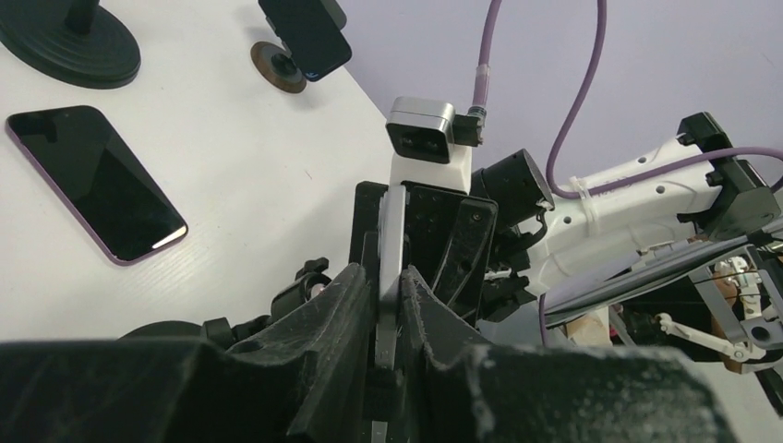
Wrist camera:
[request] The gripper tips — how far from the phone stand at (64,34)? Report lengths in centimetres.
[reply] 42.3
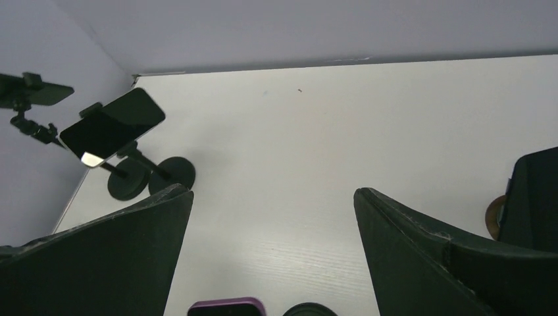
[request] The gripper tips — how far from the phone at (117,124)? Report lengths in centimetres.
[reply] 39.5
